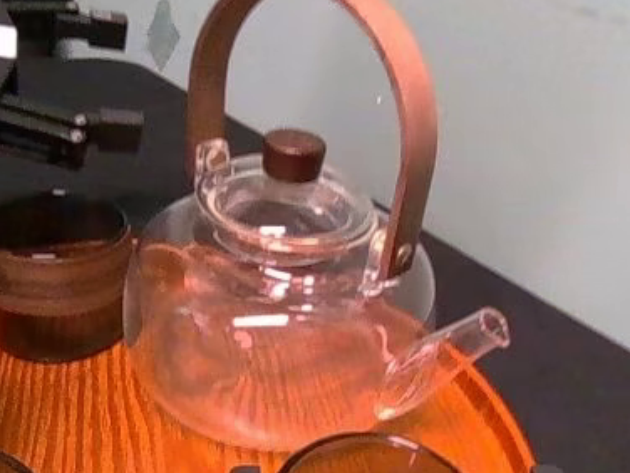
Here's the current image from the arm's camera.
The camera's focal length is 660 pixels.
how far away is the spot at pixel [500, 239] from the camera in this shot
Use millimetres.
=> 469 millimetres.
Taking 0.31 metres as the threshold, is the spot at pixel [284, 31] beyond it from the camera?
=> Yes.
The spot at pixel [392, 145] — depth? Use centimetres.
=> 53.5 centimetres.
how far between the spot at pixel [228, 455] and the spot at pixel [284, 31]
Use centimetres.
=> 43.6 centimetres.
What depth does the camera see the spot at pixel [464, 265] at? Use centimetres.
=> 47.0 centimetres.
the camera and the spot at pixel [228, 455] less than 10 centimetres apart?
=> No.
